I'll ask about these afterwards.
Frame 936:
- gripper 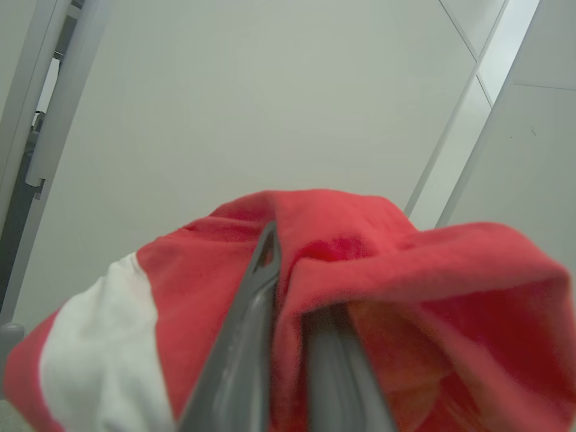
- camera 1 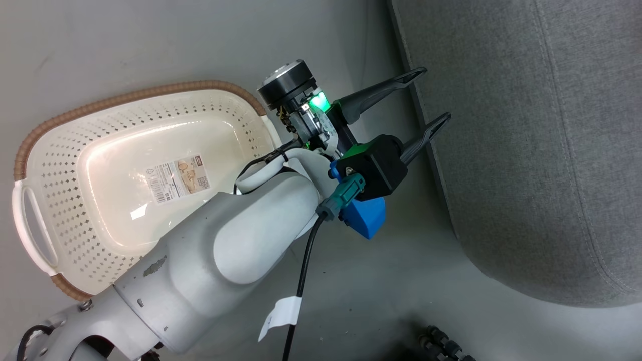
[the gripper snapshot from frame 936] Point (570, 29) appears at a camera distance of 0.758m.
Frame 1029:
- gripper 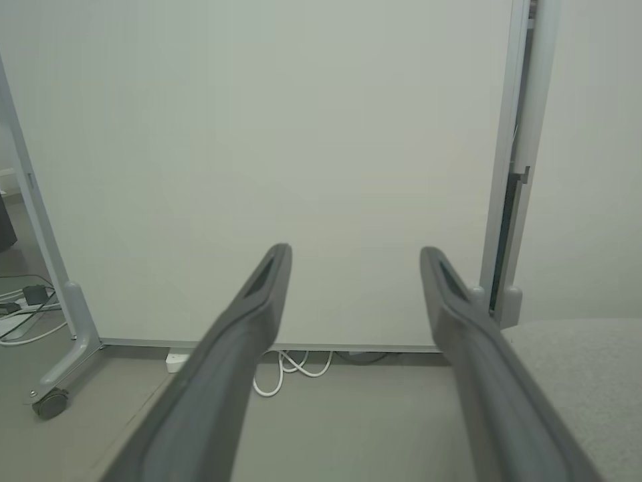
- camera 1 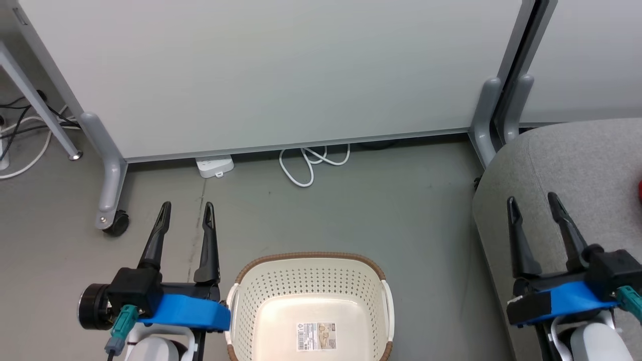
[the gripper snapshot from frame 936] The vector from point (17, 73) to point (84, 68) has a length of 0.080m.
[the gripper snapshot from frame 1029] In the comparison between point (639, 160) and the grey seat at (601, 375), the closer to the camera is the grey seat at (601, 375).
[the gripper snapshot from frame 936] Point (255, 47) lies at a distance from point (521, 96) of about 0.772m.
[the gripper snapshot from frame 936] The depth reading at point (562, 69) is 0.749m.
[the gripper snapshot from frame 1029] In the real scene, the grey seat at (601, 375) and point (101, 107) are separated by 0.893m, point to point.
